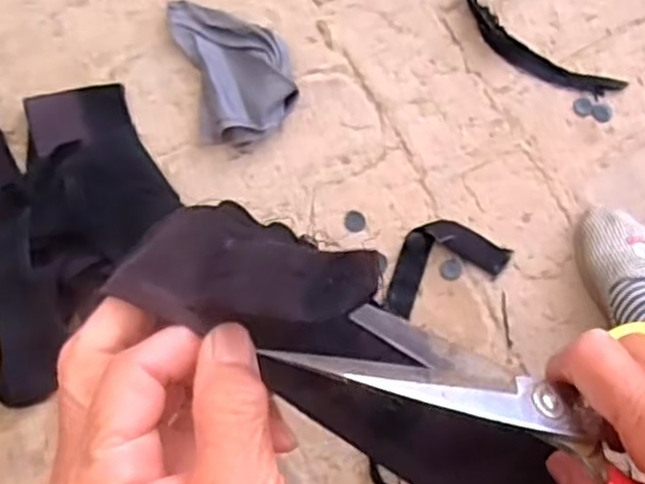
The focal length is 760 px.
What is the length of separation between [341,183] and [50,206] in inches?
11.03

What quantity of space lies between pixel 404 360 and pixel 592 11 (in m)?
0.706

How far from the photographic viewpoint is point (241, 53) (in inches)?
32.22

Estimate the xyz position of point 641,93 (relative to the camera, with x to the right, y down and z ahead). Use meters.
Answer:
(0.349, -0.163, 0.788)

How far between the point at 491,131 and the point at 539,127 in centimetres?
5.2

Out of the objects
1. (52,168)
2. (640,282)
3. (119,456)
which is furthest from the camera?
(52,168)

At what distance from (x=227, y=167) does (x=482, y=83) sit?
0.286 meters

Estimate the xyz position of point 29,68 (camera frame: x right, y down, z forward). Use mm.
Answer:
(-310, -187, 874)

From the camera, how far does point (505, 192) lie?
0.778 m

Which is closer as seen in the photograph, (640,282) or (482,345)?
(640,282)

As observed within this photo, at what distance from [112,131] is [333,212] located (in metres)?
0.242

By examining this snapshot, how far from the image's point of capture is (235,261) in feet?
0.829

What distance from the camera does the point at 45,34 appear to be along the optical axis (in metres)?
0.886

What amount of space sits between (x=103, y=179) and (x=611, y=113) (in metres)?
0.531

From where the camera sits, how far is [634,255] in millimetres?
689

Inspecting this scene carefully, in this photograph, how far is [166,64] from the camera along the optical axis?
85.4cm

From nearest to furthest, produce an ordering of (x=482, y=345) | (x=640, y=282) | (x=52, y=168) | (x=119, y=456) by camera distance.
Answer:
(x=119, y=456)
(x=640, y=282)
(x=482, y=345)
(x=52, y=168)

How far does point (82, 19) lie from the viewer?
88.5 centimetres

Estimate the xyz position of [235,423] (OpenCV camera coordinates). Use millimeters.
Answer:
(-24, 53, 227)

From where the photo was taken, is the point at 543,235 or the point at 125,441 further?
the point at 543,235

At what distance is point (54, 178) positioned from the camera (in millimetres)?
795

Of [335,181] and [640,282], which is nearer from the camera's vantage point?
[640,282]

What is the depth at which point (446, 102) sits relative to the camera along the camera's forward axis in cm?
80.8
